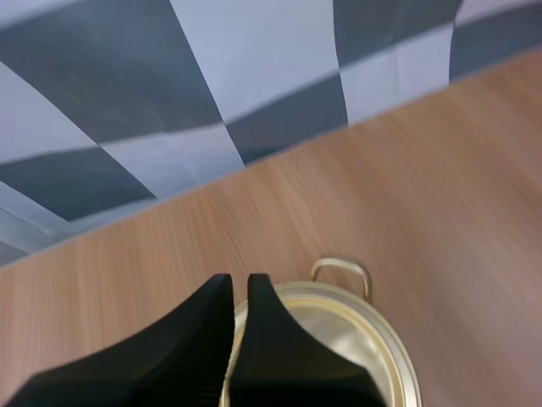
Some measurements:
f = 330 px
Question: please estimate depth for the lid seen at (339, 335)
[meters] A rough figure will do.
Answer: The lid seen at (339, 335) appears at a camera distance of 0.28 m.

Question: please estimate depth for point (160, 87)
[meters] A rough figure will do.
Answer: Point (160, 87) appears at a camera distance of 0.35 m.

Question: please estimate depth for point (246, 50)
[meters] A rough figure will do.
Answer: Point (246, 50) appears at a camera distance of 0.35 m.

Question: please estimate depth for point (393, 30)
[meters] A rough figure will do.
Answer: Point (393, 30) appears at a camera distance of 0.39 m.

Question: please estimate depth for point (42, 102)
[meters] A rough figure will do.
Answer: Point (42, 102) appears at a camera distance of 0.34 m.

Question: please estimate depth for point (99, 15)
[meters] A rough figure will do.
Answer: Point (99, 15) appears at a camera distance of 0.29 m.

